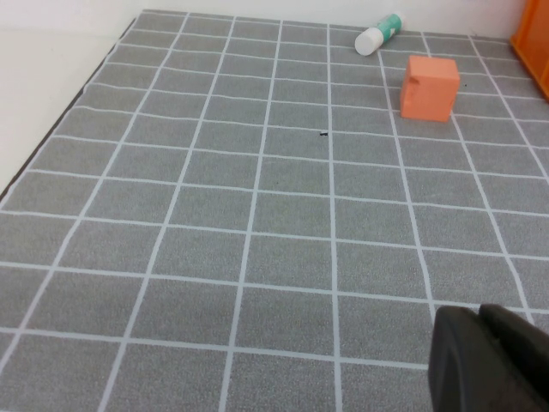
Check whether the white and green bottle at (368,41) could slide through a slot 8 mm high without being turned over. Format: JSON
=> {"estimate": false}
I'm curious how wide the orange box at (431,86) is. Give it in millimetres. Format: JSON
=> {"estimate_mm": 41}
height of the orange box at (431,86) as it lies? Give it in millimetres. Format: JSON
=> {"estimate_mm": 39}
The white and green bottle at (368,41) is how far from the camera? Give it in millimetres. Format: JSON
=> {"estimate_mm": 515}
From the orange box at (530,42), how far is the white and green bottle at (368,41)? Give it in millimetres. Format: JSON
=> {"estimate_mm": 162}
